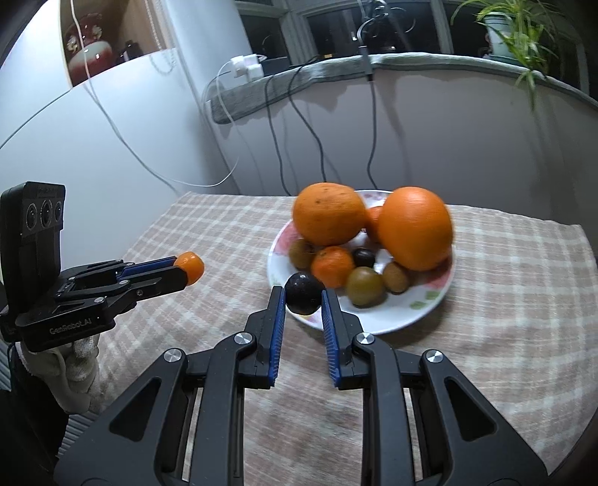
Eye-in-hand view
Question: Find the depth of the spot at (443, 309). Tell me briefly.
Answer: Close to 16.2 centimetres.

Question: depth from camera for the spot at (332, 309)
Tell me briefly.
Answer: Somewhere near 9.8 centimetres.

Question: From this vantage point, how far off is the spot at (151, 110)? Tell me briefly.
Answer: 39.8 centimetres.

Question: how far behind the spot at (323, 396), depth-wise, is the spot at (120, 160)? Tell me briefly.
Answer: That's about 22.4 centimetres.

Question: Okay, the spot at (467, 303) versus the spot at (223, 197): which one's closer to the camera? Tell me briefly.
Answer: It's the spot at (467, 303).

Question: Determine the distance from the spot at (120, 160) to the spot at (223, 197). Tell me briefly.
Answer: 26.1 centimetres or so.

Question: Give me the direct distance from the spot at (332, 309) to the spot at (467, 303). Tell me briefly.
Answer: The distance is about 14.8 centimetres.

